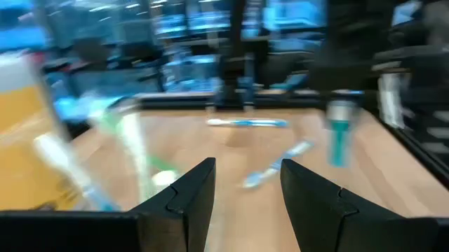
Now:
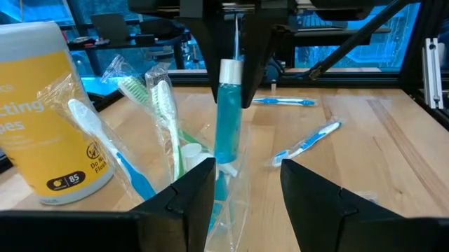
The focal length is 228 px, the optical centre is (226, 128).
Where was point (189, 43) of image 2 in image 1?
[168, 65]
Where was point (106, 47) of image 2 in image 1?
[85, 70]
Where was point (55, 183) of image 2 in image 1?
hidden
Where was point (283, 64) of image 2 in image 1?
[258, 86]
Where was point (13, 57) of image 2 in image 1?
out of view
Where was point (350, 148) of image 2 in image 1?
[318, 166]
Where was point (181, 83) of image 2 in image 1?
[159, 107]
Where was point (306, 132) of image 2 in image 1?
[278, 153]
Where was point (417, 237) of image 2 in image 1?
on the gripper
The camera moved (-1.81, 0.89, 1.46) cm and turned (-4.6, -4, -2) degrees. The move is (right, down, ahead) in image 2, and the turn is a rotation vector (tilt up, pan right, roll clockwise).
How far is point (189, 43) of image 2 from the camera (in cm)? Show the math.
Same point in image 1: (168, 65)
Lens distortion: small
Corrected for the turn = (168, 65) rotated by (4.6, 4, 2) degrees = (186, 44)
Disparity in x = 186 - 189 = -3 px, too small to triangulate
Depth by eye ≈ 228.6 cm
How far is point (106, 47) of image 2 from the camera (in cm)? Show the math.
Same point in image 1: (85, 70)
Lens distortion: small
Corrected for the turn = (85, 70) rotated by (4.6, 4, 2) degrees = (105, 48)
Disparity in x = 105 - 106 = -1 px, too small to triangulate
Depth by eye ≈ 195.6 cm
